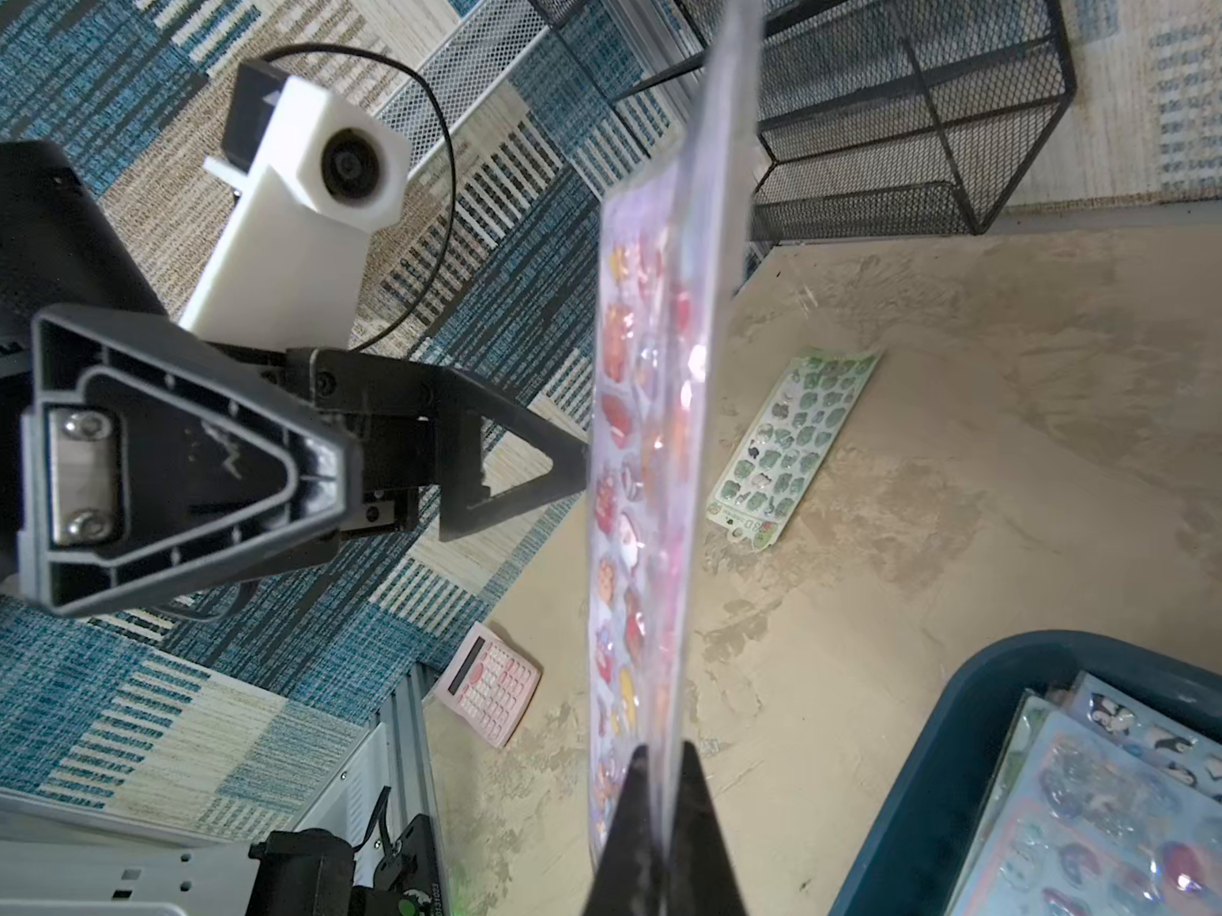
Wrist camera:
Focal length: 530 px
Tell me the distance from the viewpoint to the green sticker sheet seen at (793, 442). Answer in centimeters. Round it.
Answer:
I'd say 48 centimeters.
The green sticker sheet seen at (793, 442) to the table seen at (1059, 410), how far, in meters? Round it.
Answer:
0.19 meters or so.
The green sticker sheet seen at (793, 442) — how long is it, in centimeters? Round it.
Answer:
Around 19 centimeters, longest side.
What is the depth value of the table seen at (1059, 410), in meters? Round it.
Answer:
It's 0.34 meters away.
